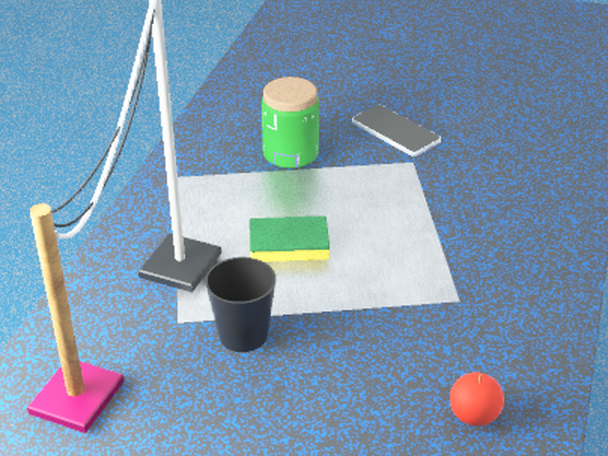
The jar at 291,122 is less than 3 m from camera, true? Write 1 for yes and 0 for no. Answer: 1
how far is the phone at 396,130 from the cup at 244,316 in real life
A rough figure will do. Answer in a sentence. Answer: The estimated distance from the phone at 396,130 to the cup at 244,316 is 0.6 m.
For the cup at 244,316 and the phone at 396,130, which is farther from the camera? Answer in a sentence. Answer: Between the cup at 244,316 and the phone at 396,130, the object deeper in the scene is the phone.
Is the sponge at 289,238 at less than 0.6 m from the camera? Write 1 for yes and 0 for no. Answer: 0
Between the spot at pixel 181,288 and the spot at pixel 53,315, which is nearer the lens? Answer in a sentence. Answer: The nearer to the camera, of the spot at pixel 53,315 and the spot at pixel 181,288, is the spot at pixel 53,315.
What is the range offset of the spot at pixel 255,69 behind the spot at pixel 221,328? A rough figure will do. Answer in a sentence. Answer: The spot at pixel 255,69 sits deeper in the scene than the spot at pixel 221,328, by 0.6 m.
How far into the scene is the spot at pixel 271,279, counting from the camera? A rough figure will do. Answer in a sentence. Answer: From the lens, the spot at pixel 271,279 is about 1.3 m away.
What's the distance between the spot at pixel 255,69 and the jar at 291,122? A rough figure will do. Answer in a sentence. Answer: The jar at 291,122 lies at a distance from the spot at pixel 255,69 of about 0.3 m.
